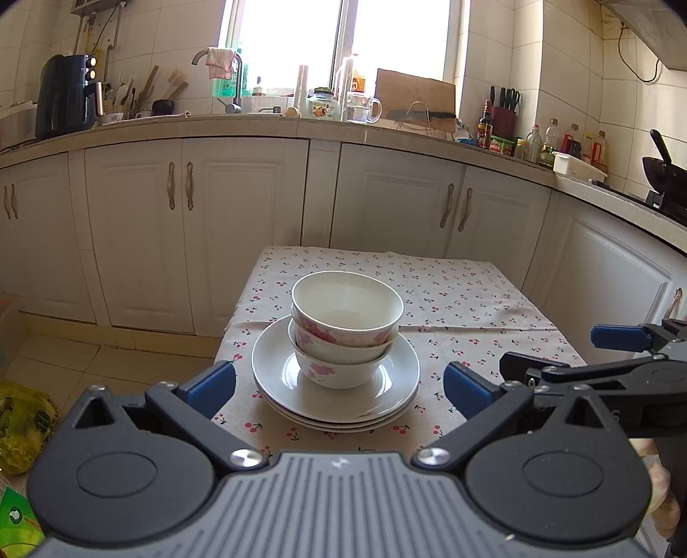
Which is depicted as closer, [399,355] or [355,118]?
[399,355]

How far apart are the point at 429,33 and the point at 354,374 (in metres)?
1.586

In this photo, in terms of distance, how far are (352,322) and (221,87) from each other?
1.232 meters

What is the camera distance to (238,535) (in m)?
0.035

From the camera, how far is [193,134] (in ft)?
2.376

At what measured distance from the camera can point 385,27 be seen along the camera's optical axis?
1099 millimetres

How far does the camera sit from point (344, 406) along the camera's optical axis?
0.306m

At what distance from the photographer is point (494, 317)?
1.713ft

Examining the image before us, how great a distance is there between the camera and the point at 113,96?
0.955 metres

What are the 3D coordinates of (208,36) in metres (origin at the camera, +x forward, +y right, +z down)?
(0.961, -0.561, -1.074)

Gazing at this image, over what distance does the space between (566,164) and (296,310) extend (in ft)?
3.770

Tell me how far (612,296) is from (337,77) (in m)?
1.280

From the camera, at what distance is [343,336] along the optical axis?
10.62 inches

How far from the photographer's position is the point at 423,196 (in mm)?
914

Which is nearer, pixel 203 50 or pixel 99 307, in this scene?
pixel 203 50

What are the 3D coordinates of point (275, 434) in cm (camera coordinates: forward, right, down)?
(28.8, -6.4, 14.4)

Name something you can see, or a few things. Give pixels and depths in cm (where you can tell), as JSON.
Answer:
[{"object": "stacked white plates", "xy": [387, 386], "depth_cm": 32.9}, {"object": "white floral nested bowls", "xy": [346, 326]}]

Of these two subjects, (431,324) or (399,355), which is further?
(431,324)
